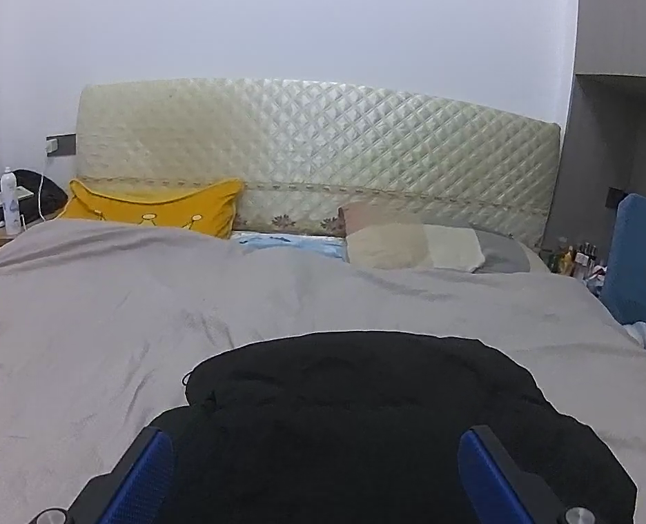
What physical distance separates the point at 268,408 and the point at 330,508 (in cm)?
12.0

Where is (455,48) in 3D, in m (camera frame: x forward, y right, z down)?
(1.354, 0.472, -0.788)

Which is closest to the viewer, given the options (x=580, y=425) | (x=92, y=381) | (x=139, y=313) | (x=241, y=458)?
(x=241, y=458)

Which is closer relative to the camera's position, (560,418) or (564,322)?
(560,418)

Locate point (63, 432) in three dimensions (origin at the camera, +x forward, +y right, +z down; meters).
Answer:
(0.483, -0.370, 0.230)

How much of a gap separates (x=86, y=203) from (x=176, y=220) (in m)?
0.351

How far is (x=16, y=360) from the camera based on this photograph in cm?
60.8

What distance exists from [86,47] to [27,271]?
935mm

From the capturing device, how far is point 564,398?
25.83 inches

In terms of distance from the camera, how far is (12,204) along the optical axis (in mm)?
1122

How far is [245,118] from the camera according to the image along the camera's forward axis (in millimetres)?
1350

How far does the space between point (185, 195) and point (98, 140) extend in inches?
16.70

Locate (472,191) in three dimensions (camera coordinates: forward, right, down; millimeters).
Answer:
(1432, 526, -260)

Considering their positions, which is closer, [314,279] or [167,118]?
[314,279]

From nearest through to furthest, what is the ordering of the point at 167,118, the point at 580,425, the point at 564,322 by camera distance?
the point at 580,425, the point at 564,322, the point at 167,118

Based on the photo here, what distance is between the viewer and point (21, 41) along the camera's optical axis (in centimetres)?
124.1

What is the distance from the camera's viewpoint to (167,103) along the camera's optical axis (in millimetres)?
1315

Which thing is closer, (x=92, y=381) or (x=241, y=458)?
(x=241, y=458)

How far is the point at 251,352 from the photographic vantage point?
0.547 m

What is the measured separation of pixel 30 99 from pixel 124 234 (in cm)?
92.6

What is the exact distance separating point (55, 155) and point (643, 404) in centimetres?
203.0

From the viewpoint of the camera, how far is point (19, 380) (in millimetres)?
562

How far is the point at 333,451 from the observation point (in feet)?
1.113
